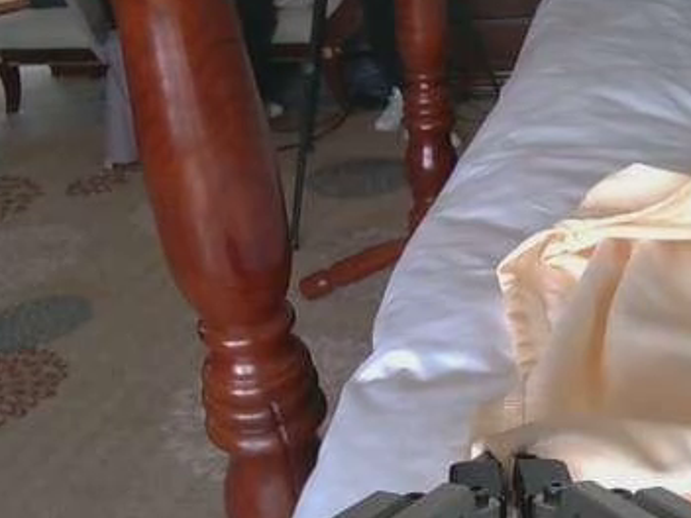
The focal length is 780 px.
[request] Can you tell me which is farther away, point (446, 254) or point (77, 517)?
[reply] point (77, 517)
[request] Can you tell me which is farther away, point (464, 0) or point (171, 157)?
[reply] point (464, 0)
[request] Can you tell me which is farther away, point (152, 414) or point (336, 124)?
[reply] point (336, 124)
